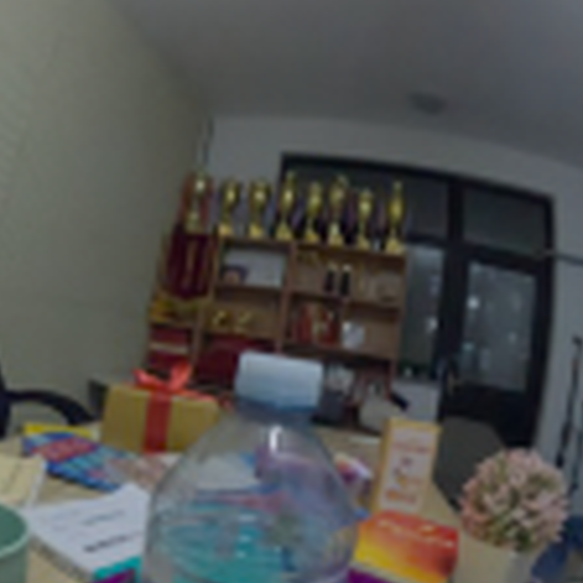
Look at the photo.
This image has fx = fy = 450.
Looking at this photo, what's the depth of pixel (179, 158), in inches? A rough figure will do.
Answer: About 139 in from the camera.
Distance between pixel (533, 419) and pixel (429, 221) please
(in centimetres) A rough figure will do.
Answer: I'd say 178 cm.
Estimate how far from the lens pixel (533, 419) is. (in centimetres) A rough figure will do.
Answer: I'd say 319 cm.
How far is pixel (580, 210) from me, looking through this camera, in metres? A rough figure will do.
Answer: Maybe 3.36 m.
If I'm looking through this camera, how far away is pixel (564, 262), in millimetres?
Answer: Pixel (564, 262) sits about 3330 mm away.
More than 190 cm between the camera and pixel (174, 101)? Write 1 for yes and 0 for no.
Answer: 1
